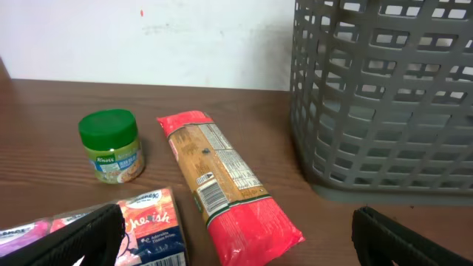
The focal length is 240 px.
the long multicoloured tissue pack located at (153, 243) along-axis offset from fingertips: 69 mm
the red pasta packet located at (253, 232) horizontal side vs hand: right
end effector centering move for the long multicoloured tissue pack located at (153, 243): 71 mm to the left, 100 mm down
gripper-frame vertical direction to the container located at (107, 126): down
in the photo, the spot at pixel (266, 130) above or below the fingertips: above
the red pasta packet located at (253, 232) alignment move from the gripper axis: 16 mm to the right, 122 mm down
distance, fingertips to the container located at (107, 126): 256 mm
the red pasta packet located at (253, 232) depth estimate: 239 mm
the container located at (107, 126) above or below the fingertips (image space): above
